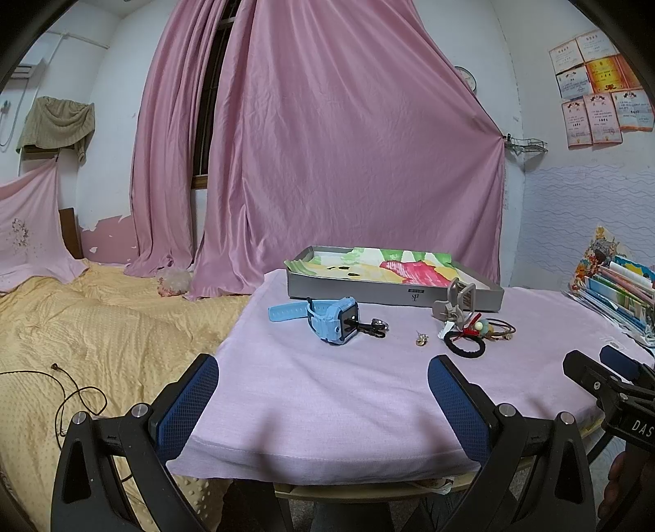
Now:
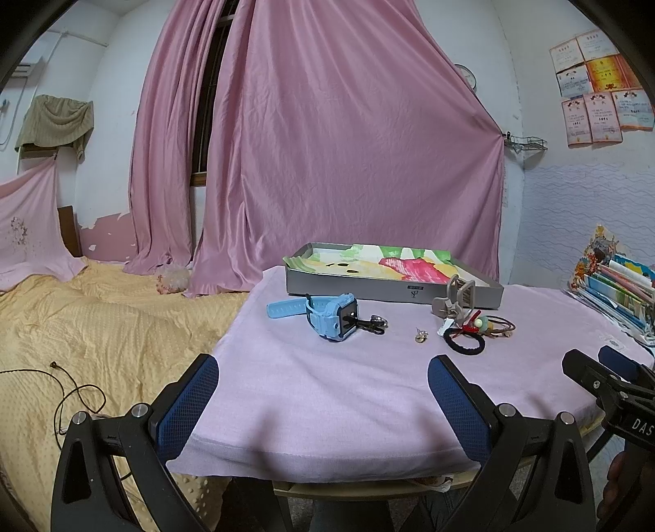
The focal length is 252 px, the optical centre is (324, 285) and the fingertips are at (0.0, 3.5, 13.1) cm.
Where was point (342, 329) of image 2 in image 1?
[343, 332]
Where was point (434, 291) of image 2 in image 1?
[434, 295]
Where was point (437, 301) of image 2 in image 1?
[437, 304]
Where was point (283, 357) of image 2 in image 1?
[285, 360]
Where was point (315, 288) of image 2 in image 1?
[316, 291]
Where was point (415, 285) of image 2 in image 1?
[416, 288]
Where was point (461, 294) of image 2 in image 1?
[461, 297]
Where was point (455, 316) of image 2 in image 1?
[455, 319]
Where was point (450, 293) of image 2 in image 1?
[451, 296]
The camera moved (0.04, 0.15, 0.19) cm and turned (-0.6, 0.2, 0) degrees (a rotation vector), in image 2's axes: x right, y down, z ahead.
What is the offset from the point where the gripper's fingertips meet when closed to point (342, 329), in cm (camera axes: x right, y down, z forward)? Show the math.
Match in image 1: (343, 332)
Lens distortion: small
Without the rotation = (343, 332) rotated by (0.6, -0.2, 0) degrees = (342, 329)
Parallax in x = 342 - 342 = 0 px, too small to triangulate
Estimated depth ≈ 25.2 cm
Right of the camera = (x - centre x) × depth / focal length = (342 - 324) × 25.2 / 252 = 1.8 cm
Down from the camera = (y - centre y) × depth / focal length = (329 - 285) × 25.2 / 252 = 4.4 cm
Offset = (right, down, depth) - fingertips = (1.8, 4.4, 25.2) - (0.0, 3.5, 13.1) = (1.8, 0.9, 12.1) cm
Is that point where the fingertips would close? no
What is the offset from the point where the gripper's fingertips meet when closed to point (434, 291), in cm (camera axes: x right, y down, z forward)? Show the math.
Match in image 1: (434, 295)
Lens distortion: small
Without the rotation = (434, 295) rotated by (0.6, -0.2, 0) degrees = (433, 292)
Parallax in x = 433 - 434 = -1 px, too small to triangulate
Estimated depth ≈ 33.4 cm
Right of the camera ≈ 15.6 cm
Down from the camera ≈ 0.9 cm
Offset = (right, down, depth) - fingertips = (15.6, 0.9, 33.4) - (0.0, 3.5, 13.1) = (15.6, -2.6, 20.3) cm
Is that point where the fingertips would close? no
